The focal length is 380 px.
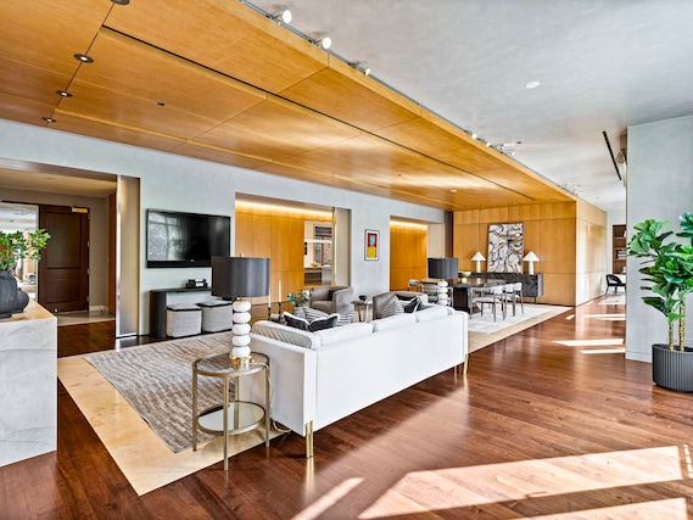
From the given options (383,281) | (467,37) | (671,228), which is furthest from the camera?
(383,281)

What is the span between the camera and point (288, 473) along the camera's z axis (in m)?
2.39

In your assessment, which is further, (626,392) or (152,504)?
(626,392)

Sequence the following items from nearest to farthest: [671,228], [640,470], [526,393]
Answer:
[640,470] < [526,393] < [671,228]

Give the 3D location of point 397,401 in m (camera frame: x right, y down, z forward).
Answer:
(0.49, 1.36, 3.63)

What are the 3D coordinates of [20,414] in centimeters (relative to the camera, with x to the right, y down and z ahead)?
(-220, 104, 250)

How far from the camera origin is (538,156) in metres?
7.25

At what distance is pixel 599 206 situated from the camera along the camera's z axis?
13.6m

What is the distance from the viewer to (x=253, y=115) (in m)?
4.46

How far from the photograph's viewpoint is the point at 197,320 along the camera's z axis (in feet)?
20.2

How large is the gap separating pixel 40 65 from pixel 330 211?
286 inches

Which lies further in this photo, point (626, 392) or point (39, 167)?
point (39, 167)

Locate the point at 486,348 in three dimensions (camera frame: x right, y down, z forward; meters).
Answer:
(2.12, 1.35, 5.74)

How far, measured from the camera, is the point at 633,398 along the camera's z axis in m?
3.79

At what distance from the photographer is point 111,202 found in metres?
8.56

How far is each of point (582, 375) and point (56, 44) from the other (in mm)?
6143

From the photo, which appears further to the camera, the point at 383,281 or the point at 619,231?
the point at 619,231

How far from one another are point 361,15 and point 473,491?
11.2ft

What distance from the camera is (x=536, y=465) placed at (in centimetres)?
252

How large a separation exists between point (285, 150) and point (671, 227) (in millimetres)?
5413

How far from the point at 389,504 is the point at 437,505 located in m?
0.27

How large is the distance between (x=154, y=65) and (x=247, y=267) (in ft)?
6.76

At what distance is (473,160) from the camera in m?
6.49
